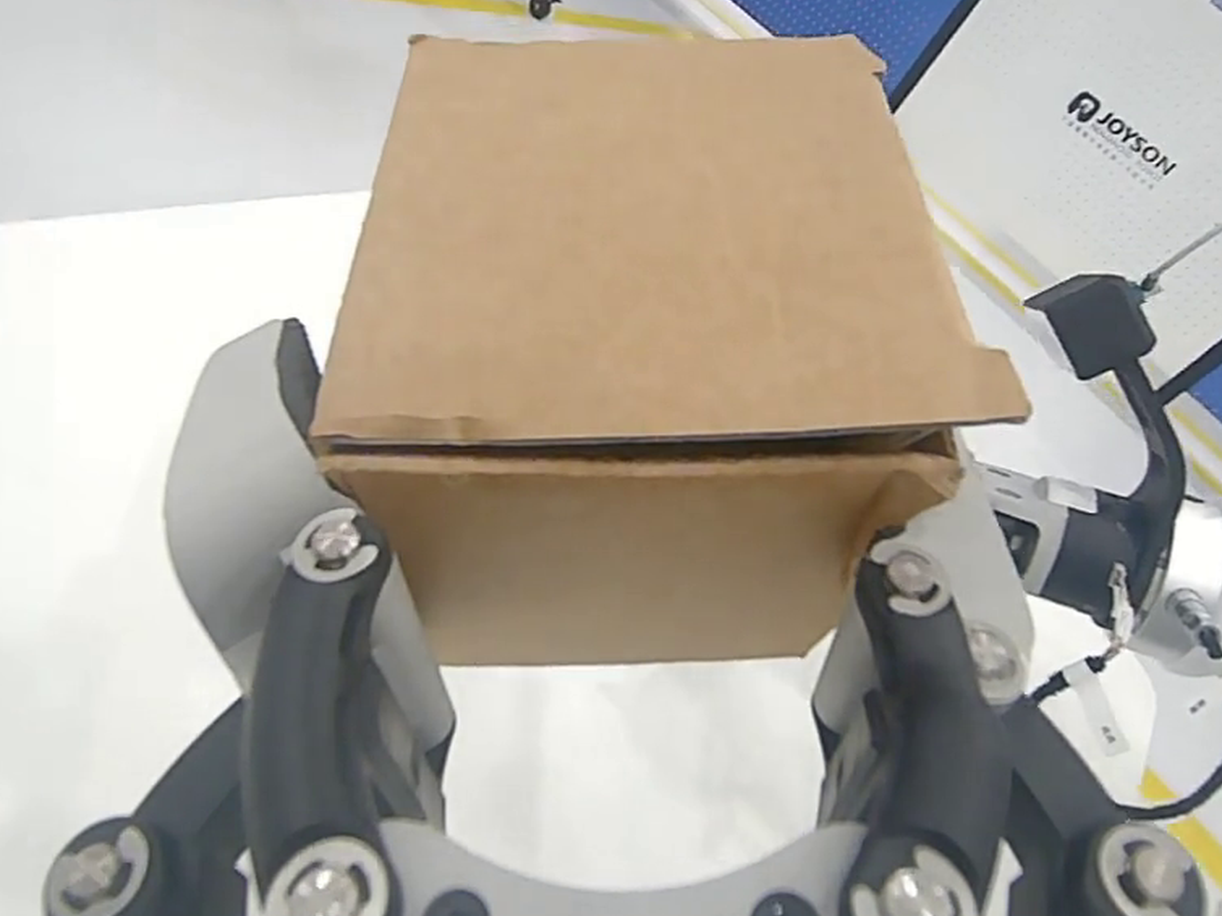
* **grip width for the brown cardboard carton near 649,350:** 8.2 cm
